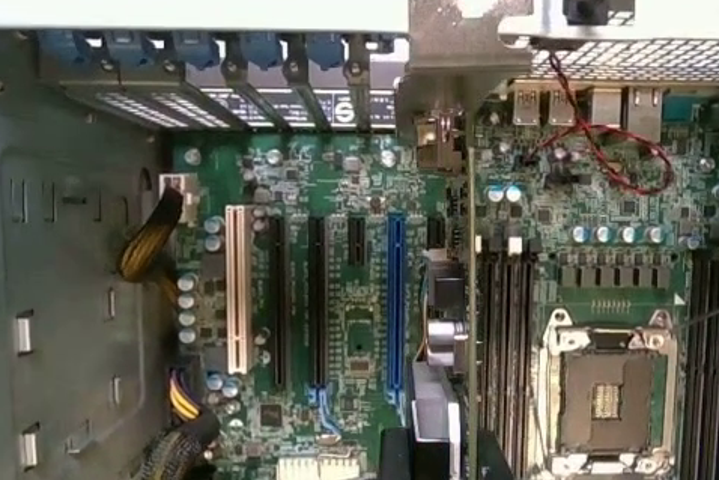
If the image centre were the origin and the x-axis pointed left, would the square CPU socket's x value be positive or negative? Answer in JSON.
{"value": "negative"}
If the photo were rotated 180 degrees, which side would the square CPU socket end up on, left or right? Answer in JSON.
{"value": "left"}
